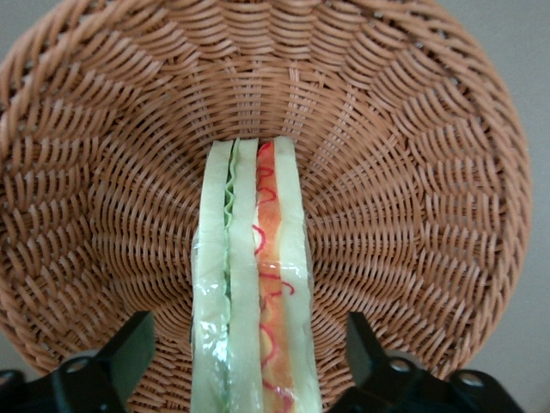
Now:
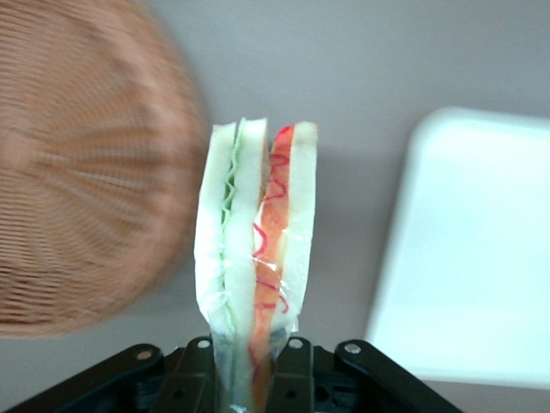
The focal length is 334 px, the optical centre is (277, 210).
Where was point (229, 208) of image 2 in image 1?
moved
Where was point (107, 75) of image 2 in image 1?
[397, 196]
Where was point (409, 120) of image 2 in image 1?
out of view
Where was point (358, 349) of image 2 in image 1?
on the gripper
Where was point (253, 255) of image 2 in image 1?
moved
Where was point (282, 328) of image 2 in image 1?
moved
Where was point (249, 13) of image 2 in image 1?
out of view
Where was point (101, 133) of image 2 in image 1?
[354, 249]
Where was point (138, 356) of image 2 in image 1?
on the gripper
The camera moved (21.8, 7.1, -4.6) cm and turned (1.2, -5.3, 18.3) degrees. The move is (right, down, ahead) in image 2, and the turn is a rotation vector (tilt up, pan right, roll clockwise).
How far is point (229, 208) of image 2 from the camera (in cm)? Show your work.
In image 1: it moved, so can't triangulate
Depth by eye ≈ 13.7 cm
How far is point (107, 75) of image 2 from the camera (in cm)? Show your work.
In image 1: (397, 196)
Lens distortion: small
Corrected for the turn = (397, 196) rotated by (-1.2, 5.3, -18.3) degrees = (422, 159)
Parallax in x = 422 - 107 = 315 px
Pixels from centre = 422 - 277 = 145 px
Depth = (focal length × move right - pixels from centre × move ahead) / parallax = (334 × 21.8 - 145 × (-4.6)) / 315 = (7281.2 - (-667)) / 315 = 7948.2 / 315 = 25.2 cm
